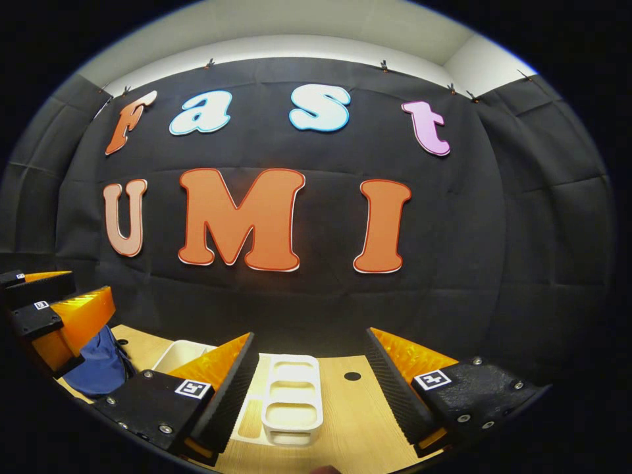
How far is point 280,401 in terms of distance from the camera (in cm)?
25.8

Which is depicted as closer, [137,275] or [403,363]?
[403,363]

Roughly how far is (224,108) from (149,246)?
22.00 inches

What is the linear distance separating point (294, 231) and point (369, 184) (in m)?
0.250

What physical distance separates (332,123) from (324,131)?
42mm

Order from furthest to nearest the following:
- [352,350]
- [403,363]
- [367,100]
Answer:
1. [352,350]
2. [367,100]
3. [403,363]

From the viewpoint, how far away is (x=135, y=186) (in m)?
0.494

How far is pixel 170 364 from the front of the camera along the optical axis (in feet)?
1.071

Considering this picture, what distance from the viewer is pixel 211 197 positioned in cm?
52.0

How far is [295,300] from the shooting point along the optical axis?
59.1 cm

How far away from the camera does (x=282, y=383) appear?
1.028 feet

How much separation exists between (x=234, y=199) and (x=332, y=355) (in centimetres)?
67.3

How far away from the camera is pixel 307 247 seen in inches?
22.13

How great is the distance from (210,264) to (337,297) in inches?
15.13

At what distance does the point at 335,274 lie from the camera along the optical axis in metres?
0.582

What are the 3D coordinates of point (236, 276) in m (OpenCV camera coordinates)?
(-0.225, 0.129, 0.565)

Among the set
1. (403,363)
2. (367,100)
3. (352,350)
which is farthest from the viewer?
(352,350)

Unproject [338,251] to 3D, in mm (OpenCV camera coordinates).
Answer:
(60, 43, 571)

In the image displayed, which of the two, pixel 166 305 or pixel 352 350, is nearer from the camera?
pixel 166 305

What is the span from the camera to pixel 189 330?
1.905 feet

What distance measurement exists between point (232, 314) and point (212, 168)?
0.501 m

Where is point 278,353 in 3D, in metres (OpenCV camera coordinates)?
(-0.125, 0.466, 0.633)
